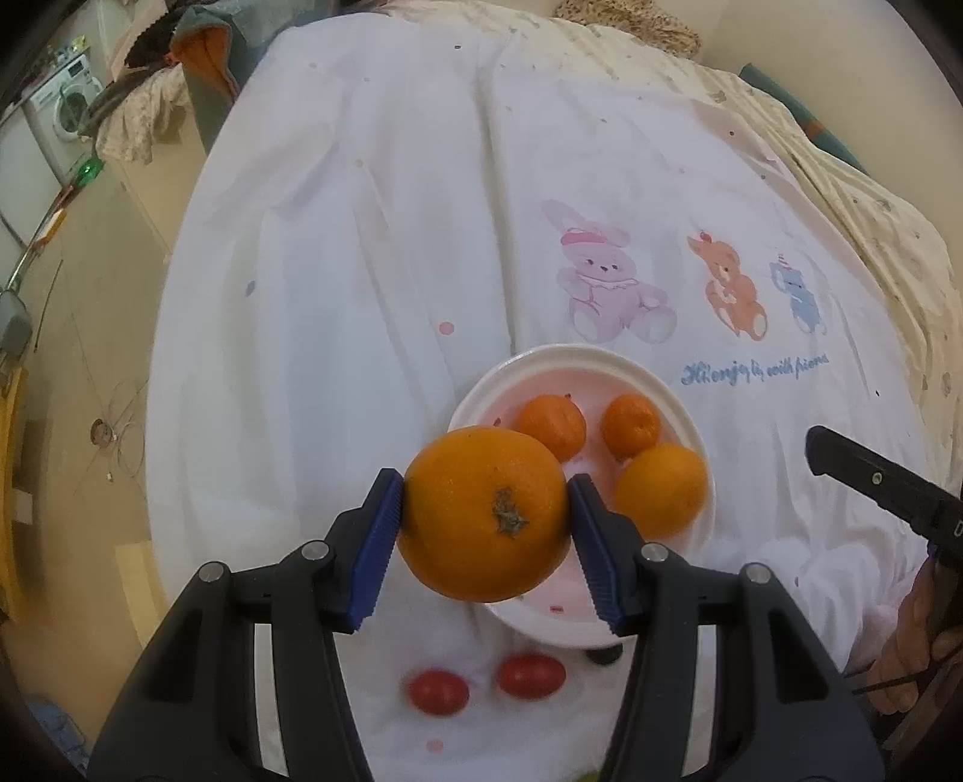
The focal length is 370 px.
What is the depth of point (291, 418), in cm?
18.5
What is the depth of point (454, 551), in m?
0.10
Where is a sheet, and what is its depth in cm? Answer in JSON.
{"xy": [392, 271], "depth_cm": 25.7}
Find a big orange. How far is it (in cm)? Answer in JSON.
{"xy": [485, 512], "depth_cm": 10.1}
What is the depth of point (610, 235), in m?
0.33
